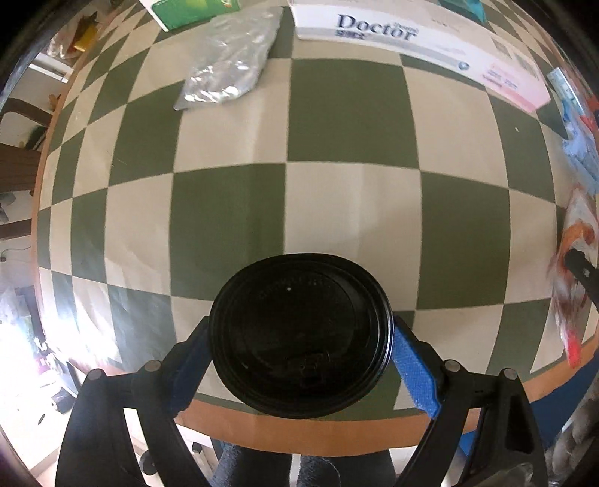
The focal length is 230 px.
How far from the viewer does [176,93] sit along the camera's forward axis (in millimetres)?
159

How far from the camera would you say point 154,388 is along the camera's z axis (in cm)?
6.1

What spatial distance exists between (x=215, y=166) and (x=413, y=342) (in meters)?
0.175

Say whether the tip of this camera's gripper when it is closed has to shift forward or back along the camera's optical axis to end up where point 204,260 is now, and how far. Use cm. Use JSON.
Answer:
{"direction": "forward", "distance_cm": 3.4}

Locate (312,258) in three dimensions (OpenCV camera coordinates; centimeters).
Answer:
(0.6, 0.2, 11.2)

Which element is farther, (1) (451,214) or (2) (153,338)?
(2) (153,338)

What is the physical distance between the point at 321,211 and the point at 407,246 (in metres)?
0.066

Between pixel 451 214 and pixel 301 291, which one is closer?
pixel 301 291

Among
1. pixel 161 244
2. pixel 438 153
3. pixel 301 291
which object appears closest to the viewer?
pixel 301 291

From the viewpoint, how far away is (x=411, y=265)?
149mm

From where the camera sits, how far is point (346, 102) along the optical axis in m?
0.145

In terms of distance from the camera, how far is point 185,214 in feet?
0.538

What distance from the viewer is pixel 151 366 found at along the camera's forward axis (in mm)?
73

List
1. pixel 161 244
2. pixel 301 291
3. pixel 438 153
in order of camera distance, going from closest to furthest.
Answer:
pixel 301 291
pixel 438 153
pixel 161 244

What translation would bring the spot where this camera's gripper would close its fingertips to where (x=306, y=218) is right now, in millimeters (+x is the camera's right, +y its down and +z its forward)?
(4, -59, 24)

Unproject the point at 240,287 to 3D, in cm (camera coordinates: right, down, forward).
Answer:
(-3.1, 1.7, 11.3)

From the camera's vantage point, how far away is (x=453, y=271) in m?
0.145

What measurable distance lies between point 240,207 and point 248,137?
55 millimetres

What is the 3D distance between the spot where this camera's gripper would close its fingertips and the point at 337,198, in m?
0.080

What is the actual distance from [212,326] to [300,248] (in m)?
0.078

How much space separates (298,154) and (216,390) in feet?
0.686

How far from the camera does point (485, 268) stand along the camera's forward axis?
0.141 metres

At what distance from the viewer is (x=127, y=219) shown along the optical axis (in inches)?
6.80

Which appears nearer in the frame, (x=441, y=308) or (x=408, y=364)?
(x=408, y=364)

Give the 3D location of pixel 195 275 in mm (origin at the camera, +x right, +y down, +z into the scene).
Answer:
(-83, 17, 166)

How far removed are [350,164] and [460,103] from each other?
129 millimetres

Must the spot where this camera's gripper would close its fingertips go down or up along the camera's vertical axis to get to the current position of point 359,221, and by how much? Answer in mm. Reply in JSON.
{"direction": "up", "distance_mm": 57}
